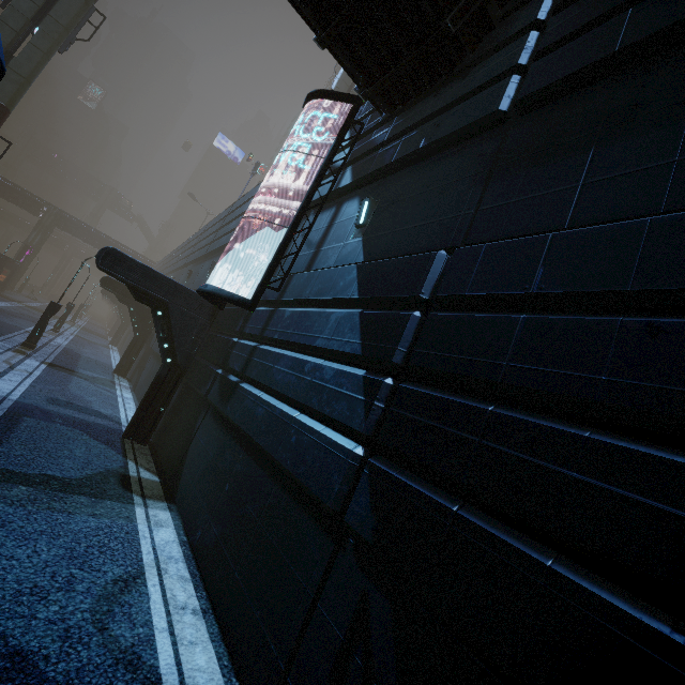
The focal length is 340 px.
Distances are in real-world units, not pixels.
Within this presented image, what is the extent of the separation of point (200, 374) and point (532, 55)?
9.98 meters

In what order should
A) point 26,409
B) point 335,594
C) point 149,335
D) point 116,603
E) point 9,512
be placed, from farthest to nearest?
1. point 149,335
2. point 26,409
3. point 9,512
4. point 116,603
5. point 335,594

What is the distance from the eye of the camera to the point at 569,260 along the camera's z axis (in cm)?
317

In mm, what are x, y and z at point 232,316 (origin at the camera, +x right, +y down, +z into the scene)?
(-3256, -778, 10164)

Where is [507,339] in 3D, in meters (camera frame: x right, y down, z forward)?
(1.58, -0.03, 3.27)

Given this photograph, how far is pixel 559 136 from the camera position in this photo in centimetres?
425

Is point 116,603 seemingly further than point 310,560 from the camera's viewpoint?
Yes

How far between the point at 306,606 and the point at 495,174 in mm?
5956

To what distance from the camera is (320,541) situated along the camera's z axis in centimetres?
412

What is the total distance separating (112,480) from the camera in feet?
24.8

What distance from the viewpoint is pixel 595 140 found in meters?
3.82

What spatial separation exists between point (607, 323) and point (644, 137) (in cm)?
222

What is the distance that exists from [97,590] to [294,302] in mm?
5516

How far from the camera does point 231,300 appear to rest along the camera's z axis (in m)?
8.18

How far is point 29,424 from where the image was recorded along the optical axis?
8.42m

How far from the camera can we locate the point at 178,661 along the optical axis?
13.1 ft

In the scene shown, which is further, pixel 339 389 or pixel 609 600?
pixel 339 389

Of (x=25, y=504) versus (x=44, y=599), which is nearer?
(x=44, y=599)

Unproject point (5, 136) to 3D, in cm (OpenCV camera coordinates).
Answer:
(-7328, -4485, 7456)

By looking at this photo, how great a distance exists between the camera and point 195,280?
1922 cm

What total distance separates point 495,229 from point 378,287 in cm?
176

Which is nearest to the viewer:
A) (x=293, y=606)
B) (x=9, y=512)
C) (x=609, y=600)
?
(x=609, y=600)

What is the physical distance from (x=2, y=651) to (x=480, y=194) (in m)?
7.46
